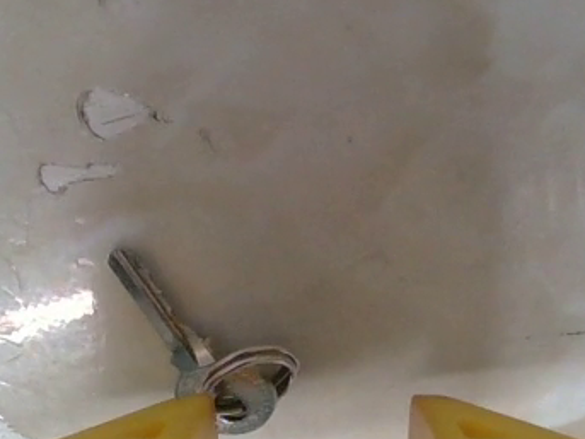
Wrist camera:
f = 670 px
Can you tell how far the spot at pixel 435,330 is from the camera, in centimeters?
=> 10.1
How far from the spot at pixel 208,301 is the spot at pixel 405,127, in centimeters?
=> 3.7
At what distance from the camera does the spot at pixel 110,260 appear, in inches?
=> 3.7
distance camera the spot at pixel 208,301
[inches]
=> 3.9
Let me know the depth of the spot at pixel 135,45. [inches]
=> 3.3
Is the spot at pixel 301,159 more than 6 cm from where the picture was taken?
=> yes
